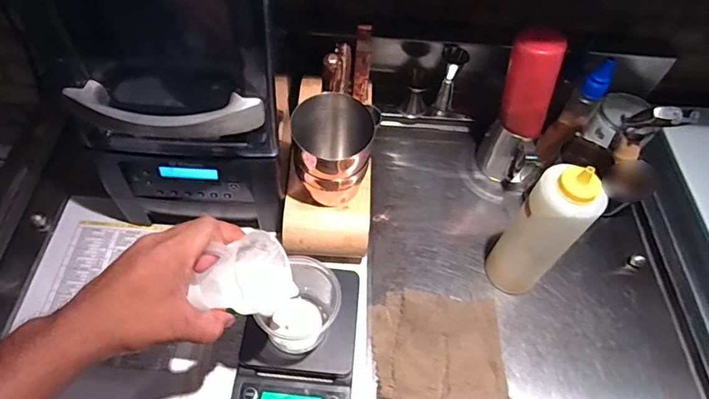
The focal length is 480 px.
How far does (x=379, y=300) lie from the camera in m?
0.614

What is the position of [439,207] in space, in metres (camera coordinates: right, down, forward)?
(0.127, 0.013, 0.711)

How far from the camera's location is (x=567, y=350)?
1.978ft

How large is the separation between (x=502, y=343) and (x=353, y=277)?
205 millimetres

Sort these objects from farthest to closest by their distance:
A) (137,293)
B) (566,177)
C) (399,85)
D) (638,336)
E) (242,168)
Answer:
(399,85), (638,336), (242,168), (566,177), (137,293)

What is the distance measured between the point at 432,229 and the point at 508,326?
0.551 ft

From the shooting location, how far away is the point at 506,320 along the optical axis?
61.3 cm

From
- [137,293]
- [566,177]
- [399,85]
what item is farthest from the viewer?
[399,85]

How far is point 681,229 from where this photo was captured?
63.9 centimetres

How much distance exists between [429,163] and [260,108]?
369 mm

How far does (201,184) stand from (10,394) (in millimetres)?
298

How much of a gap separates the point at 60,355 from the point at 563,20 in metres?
0.758

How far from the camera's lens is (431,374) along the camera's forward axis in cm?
56.4

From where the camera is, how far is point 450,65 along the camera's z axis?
714 millimetres

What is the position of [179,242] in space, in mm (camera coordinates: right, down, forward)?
(-137, 34, 371)

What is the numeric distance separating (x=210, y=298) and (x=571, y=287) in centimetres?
48.1

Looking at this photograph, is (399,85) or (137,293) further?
(399,85)

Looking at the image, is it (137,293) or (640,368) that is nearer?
(137,293)

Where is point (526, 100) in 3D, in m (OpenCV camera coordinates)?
(0.223, -0.128, 0.619)

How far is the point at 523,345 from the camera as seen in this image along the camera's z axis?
599mm

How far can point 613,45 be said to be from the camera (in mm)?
758

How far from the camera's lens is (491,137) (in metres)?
0.705

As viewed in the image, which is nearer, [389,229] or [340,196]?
[340,196]
